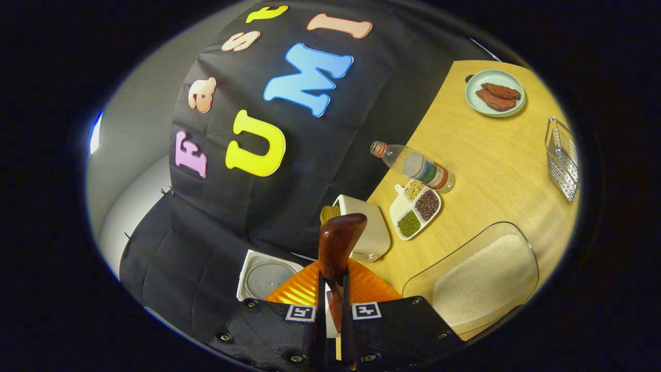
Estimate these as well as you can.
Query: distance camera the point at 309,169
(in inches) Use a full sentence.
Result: In camera coordinates, the point at 309,169 has a depth of 29.9 in.
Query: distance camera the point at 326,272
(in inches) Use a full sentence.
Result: In camera coordinates, the point at 326,272 has a depth of 4.1 in.
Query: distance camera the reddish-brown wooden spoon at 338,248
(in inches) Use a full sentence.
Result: In camera coordinates, the reddish-brown wooden spoon at 338,248 has a depth of 3.7 in.
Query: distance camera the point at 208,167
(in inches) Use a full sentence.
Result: In camera coordinates, the point at 208,167 has a depth of 29.9 in.
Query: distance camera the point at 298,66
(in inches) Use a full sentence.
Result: In camera coordinates, the point at 298,66 has a depth of 19.6 in.
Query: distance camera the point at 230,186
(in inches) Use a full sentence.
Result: In camera coordinates, the point at 230,186 has a depth of 32.0 in.
